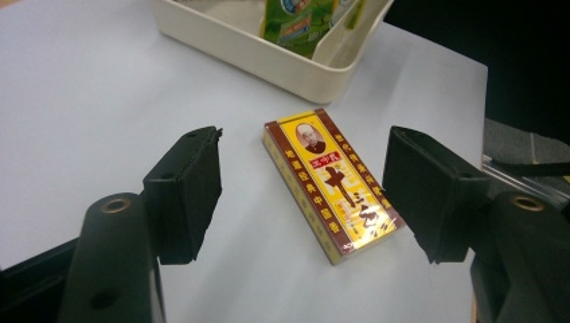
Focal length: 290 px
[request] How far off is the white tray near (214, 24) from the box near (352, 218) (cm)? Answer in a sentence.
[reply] The actual distance between the box near (352, 218) and the white tray near (214, 24) is close to 21.0 cm.
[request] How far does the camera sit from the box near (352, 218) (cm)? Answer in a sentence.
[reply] Relative to the camera, the box near (352, 218) sits at a depth of 20.4 cm.
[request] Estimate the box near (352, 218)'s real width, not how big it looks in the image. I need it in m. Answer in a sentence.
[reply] Side to side, the width of the box near (352, 218) is about 0.062 m.
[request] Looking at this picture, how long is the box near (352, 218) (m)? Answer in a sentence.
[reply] End to end, the box near (352, 218) spans about 0.119 m.
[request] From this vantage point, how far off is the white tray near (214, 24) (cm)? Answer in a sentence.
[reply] The white tray near (214, 24) is at a depth of 26.8 cm.
